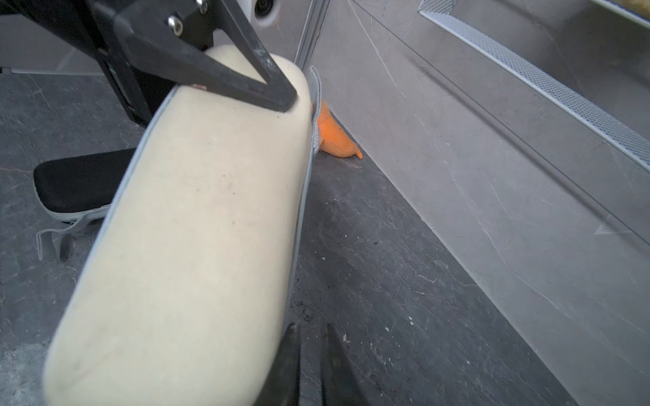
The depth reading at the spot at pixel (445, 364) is 13.7 in.
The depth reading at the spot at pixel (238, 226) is 3.8 in.
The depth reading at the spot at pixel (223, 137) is 4.4 in.
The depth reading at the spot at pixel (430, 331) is 14.6 in.
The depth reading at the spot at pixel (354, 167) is 21.4 in.
